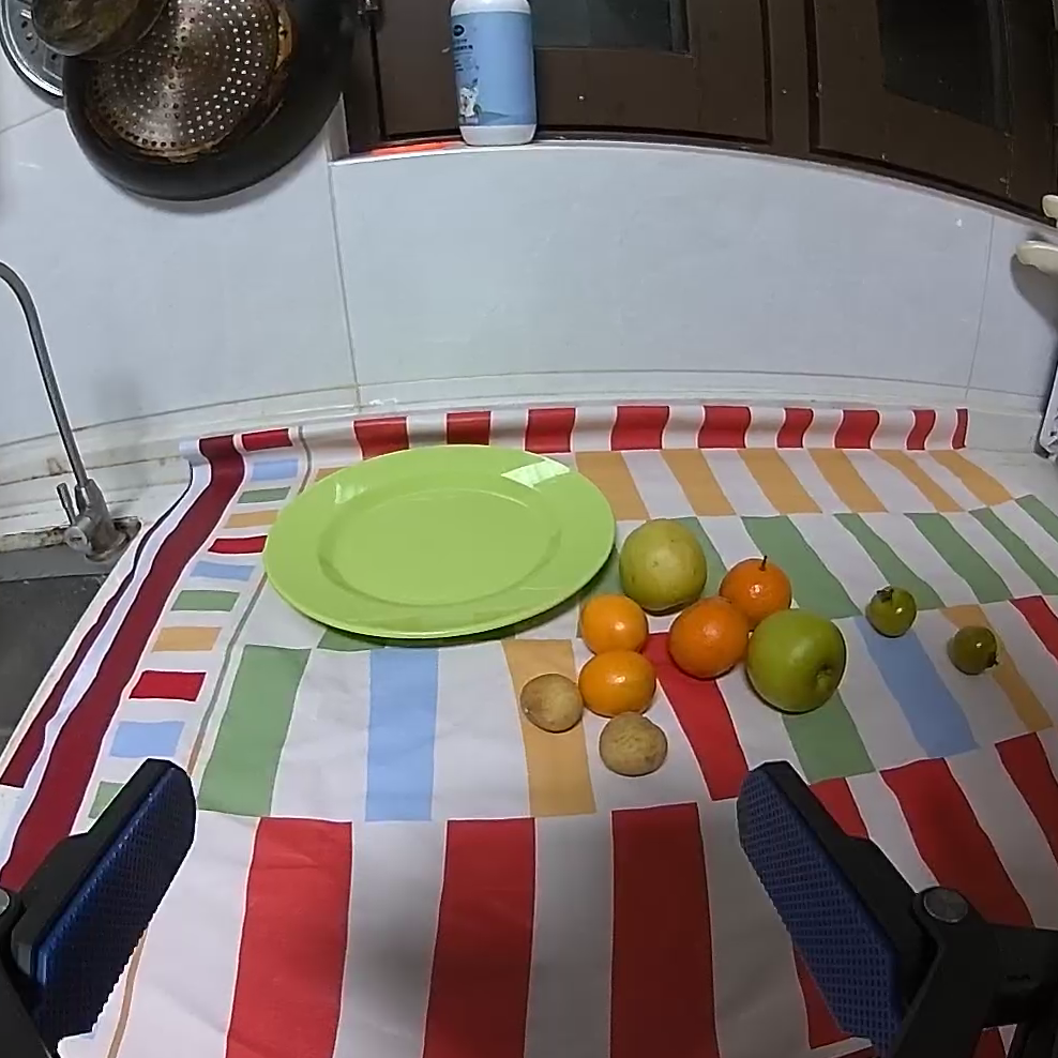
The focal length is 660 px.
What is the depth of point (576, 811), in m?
0.26
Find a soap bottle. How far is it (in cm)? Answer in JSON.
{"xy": [487, 17], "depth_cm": 34.4}
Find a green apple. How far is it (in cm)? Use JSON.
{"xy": [797, 655], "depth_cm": 26.9}
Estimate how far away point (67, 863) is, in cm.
7.2
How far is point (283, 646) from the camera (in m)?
0.35
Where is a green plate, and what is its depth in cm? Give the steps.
Pixel: (434, 540)
Opposite edges: (265, 558), (614, 526)
Apparent size = √((614 − 265)² + (558 − 526)²) = 350 px
Physical size ≈ 21.7 cm
Depth = focal length × physical size / apparent size = 660 × 21.7 / 350 = 40.9 cm
